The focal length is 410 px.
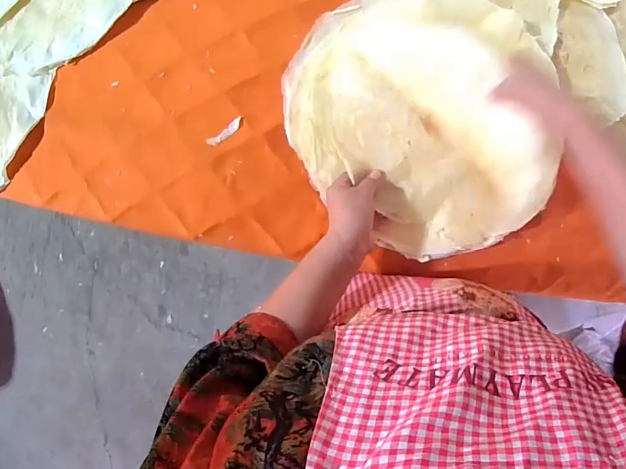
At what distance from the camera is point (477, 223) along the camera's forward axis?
55.4cm

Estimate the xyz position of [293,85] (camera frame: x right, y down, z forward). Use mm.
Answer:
(-33, -206, 551)

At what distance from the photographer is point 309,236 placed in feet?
1.872

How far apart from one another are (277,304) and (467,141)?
1.046 ft

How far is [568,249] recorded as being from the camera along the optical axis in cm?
60.1

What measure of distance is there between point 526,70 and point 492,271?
30.6 centimetres

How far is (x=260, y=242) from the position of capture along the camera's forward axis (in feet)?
1.856

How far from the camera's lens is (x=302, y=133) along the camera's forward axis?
540 millimetres

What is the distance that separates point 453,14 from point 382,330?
0.483m

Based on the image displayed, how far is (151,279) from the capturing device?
129.6 cm

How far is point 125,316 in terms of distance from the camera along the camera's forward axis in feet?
4.257

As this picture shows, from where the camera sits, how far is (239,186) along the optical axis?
1.802ft

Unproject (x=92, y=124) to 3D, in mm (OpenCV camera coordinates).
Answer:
(-344, -158, 549)

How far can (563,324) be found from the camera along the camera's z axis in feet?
3.865

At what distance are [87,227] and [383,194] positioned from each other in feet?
3.832

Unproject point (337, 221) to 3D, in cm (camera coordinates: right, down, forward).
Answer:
(2.9, -1.5, 48.1)
